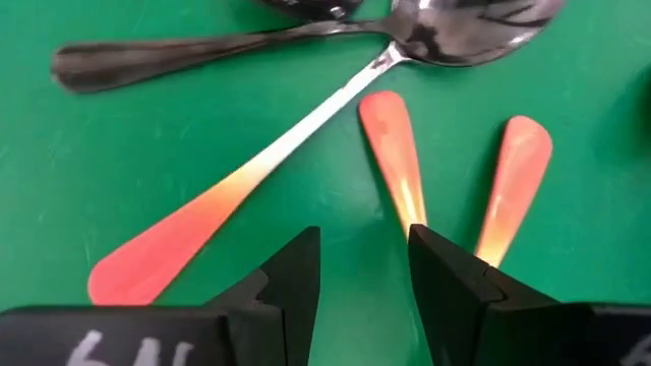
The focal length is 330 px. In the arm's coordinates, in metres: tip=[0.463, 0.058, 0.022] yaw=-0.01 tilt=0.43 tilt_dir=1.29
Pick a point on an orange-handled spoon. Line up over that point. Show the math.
Orange-handled spoon: at (395, 174)
Where the gripper would land: (351, 235)
Gap right in the picture ≈ 0.016 m
Gap up in the picture ≈ 0.022 m
Picture right, in the arm's axes = (cos(yaw), sin(yaw)) = (cos(-0.01), sin(-0.01)) = (1.000, -0.010)
Picture up, in the arm's axes = (-sin(yaw), cos(yaw)) = (0.010, 1.000)
Move = gap right × picture right + gap up × picture up = 0.016 × (1.000, -0.010) + 0.022 × (0.010, 1.000) = (0.016, 0.022) m
Target = tip + move = (0.463, 0.058) + (0.016, 0.022) = (0.479, 0.080) m
Distance to move = √(0.016² + 0.022²) = 0.027 m
Lined up before moving (within 0.02 m)? 0.027 ≥ 0.02, so no
